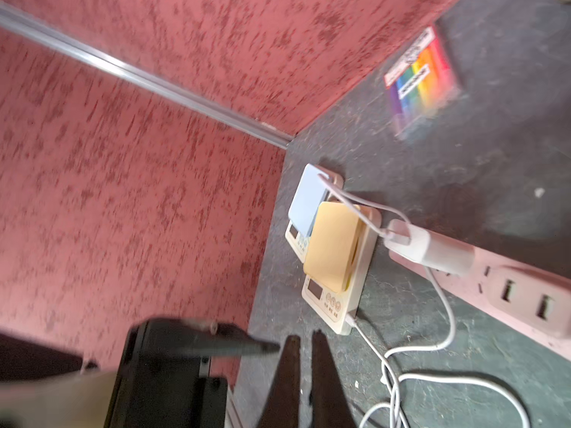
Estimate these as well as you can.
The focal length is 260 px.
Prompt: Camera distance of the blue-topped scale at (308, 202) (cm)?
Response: 52.4 cm

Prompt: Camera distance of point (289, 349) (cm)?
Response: 8.6 cm

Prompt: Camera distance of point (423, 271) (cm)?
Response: 25.4 cm

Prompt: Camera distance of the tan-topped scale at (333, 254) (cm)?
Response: 39.5 cm

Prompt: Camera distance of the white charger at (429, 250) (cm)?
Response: 19.3 cm

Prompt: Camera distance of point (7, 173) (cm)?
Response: 60.6 cm

